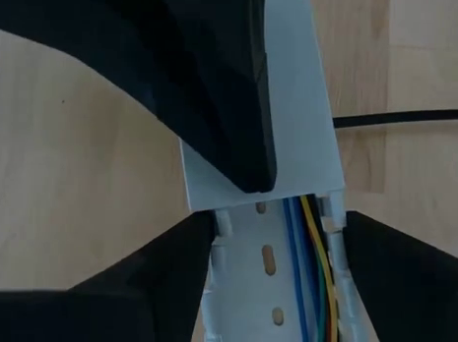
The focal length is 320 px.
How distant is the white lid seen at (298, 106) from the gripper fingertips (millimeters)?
~40 mm

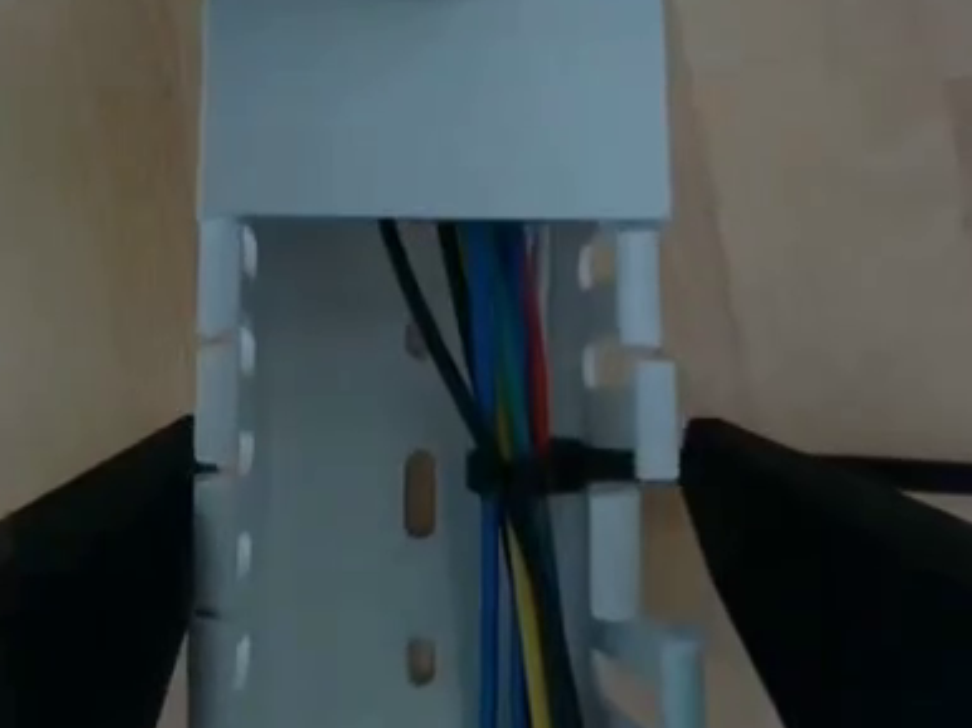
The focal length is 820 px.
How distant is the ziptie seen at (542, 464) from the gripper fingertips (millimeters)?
~11 mm

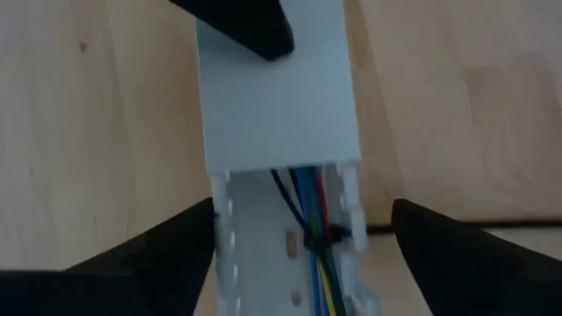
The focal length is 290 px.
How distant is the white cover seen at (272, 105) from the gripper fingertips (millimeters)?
~43 mm

